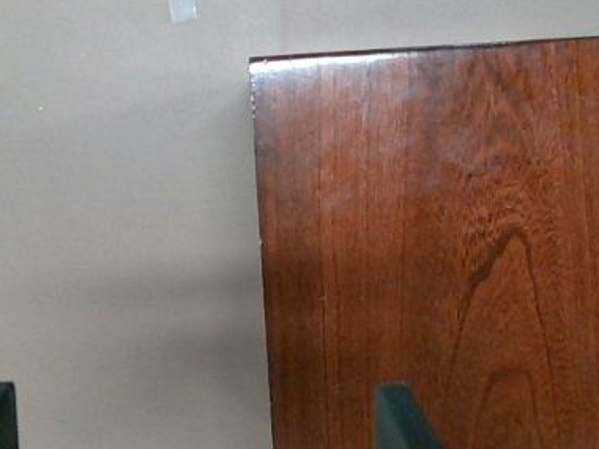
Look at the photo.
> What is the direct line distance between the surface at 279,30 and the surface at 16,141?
~10.7 inches
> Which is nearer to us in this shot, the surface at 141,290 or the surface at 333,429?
the surface at 333,429
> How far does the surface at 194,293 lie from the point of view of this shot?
~23.4 inches
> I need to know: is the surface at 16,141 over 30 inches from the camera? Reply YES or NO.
NO
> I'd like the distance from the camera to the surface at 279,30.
~22.0 inches
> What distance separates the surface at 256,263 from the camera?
~23.4 inches
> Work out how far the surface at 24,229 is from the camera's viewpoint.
~22.4 inches
